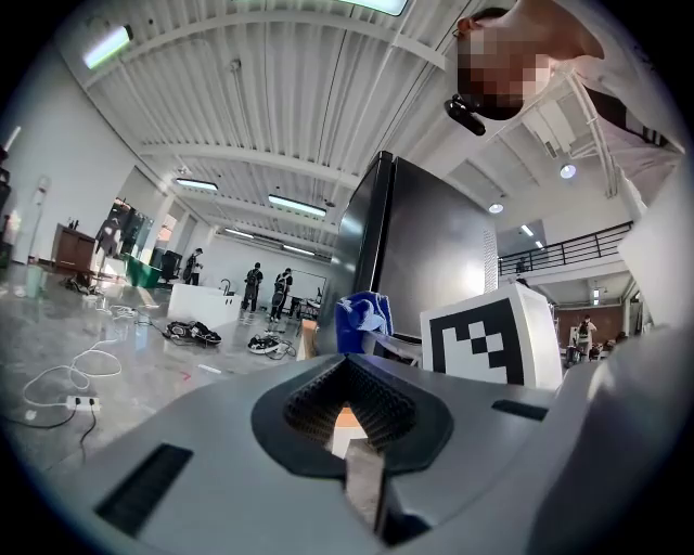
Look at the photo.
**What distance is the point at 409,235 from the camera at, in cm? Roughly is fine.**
29

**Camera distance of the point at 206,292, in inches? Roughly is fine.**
93

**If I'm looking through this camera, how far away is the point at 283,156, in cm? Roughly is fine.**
222

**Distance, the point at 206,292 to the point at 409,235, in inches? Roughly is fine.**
131

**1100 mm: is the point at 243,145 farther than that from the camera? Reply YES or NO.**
YES

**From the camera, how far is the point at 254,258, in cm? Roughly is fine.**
459

